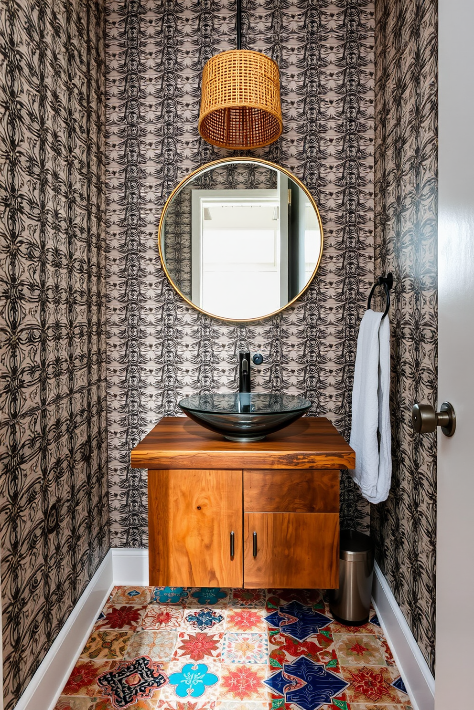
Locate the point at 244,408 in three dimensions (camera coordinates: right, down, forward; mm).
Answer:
(31, 222, 1886)

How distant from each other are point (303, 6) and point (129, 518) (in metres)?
2.48

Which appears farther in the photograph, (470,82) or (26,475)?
(26,475)

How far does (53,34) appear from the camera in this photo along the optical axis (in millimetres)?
1475

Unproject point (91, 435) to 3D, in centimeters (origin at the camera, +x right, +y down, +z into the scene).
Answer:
(-61, 34, 190)

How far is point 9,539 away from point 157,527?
57cm

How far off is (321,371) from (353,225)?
68 centimetres

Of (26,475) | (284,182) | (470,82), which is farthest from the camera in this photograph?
(284,182)

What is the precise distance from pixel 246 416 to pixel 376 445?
1.66 feet

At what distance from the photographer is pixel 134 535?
218 cm

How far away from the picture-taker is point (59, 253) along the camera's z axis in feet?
5.10

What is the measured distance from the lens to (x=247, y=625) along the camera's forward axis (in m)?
1.81

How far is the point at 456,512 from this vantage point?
0.76 meters

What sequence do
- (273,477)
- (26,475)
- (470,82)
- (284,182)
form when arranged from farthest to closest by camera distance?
(284,182) > (273,477) > (26,475) > (470,82)

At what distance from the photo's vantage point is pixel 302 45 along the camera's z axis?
2039 millimetres

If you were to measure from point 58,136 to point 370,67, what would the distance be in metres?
1.40

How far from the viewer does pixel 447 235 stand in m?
0.80

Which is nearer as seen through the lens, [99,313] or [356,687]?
[356,687]

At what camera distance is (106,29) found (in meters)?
2.07

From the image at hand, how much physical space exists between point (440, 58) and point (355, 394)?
1.28 metres

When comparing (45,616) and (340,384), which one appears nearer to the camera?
(45,616)

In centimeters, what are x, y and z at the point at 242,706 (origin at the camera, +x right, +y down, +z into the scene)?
(2, 110, 143)

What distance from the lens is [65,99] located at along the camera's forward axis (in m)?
1.60
